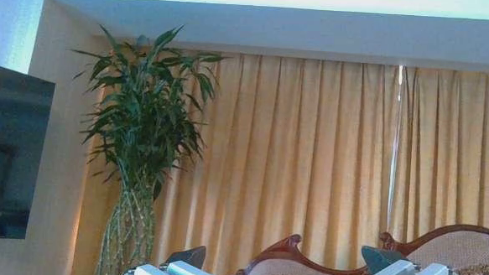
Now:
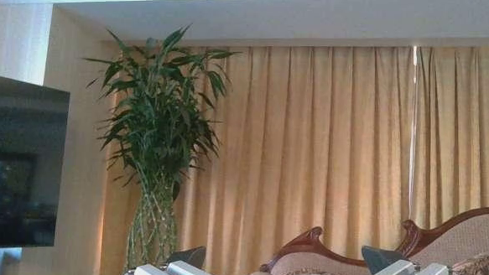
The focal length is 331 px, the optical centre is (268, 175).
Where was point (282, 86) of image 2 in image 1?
[270, 94]
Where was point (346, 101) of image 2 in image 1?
[332, 114]
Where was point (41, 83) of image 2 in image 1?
[26, 72]
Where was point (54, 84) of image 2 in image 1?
[39, 74]
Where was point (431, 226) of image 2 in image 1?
[407, 240]
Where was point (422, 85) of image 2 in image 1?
[406, 103]
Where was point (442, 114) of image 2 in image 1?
[423, 132]
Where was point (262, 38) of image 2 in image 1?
[254, 46]
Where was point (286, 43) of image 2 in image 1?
[277, 52]
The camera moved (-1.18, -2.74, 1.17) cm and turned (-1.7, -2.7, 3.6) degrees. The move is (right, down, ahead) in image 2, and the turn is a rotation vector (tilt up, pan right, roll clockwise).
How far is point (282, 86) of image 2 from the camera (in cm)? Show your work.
Match in image 1: (270, 94)
Lens distortion: small
Without the rotation = (270, 94) rotated by (1.7, 2.7, -3.6) degrees = (280, 83)
Disparity in y = 83 - 86 = -3 px, too small to triangulate
Depth by eye ≈ 274.3 cm
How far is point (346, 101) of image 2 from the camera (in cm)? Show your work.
Match in image 1: (332, 114)
Lens distortion: small
Without the rotation = (332, 114) rotated by (1.7, 2.7, -3.6) degrees = (344, 99)
Disparity in x = 344 - 346 = -2 px, too small to triangulate
Depth by eye ≈ 265.2 cm
